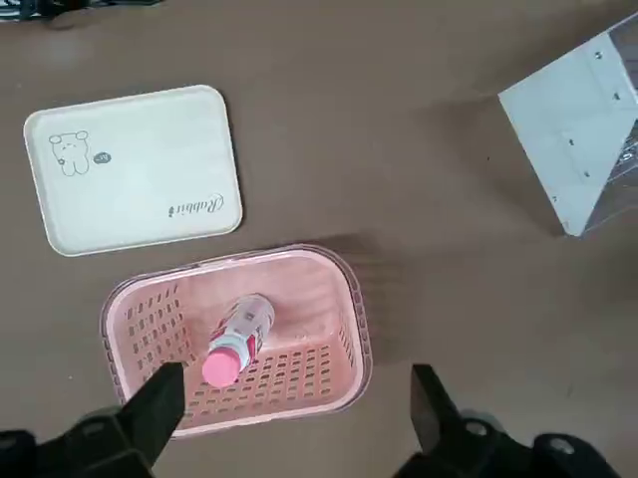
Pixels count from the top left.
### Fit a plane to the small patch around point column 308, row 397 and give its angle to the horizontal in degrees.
85°

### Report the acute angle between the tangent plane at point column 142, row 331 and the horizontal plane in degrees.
85°

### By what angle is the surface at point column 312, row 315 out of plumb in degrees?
89°

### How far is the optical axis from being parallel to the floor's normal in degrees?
6°

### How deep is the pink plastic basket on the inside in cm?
17.2 cm

